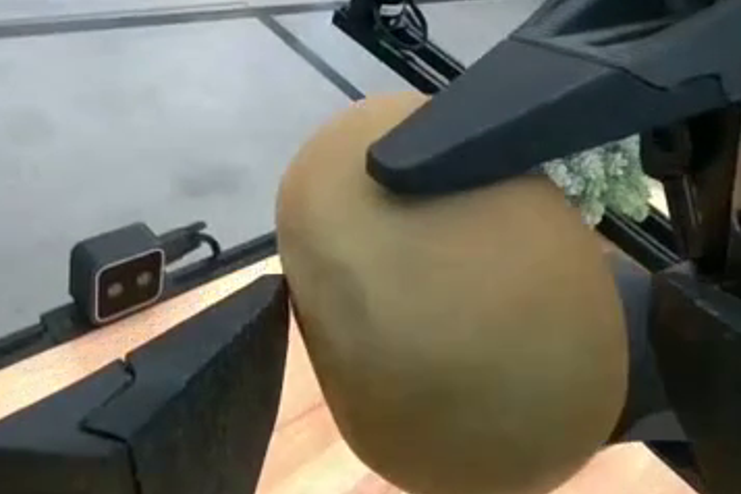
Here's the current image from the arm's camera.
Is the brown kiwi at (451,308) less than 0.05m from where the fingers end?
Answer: Yes
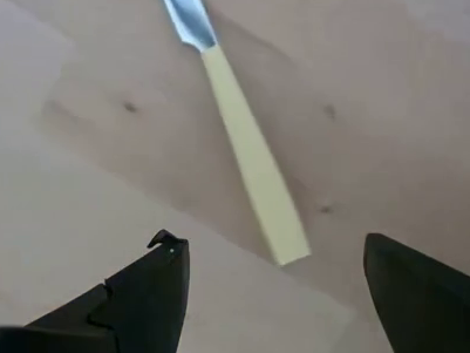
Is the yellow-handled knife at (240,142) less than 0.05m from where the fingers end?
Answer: No
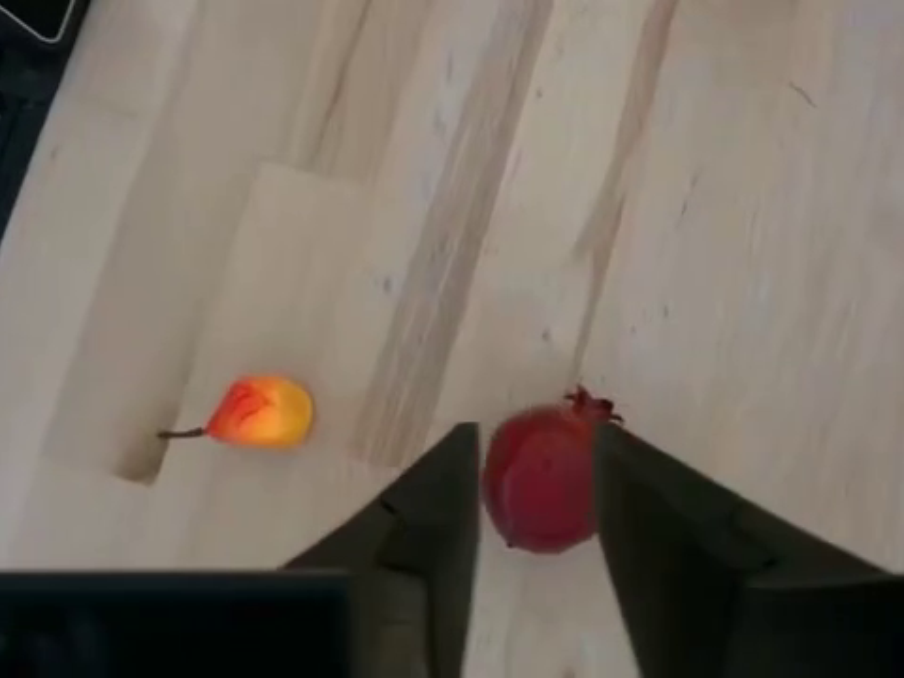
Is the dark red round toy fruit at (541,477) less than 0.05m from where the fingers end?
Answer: No
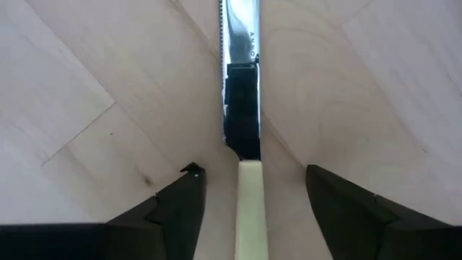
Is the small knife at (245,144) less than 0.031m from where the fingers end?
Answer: Yes
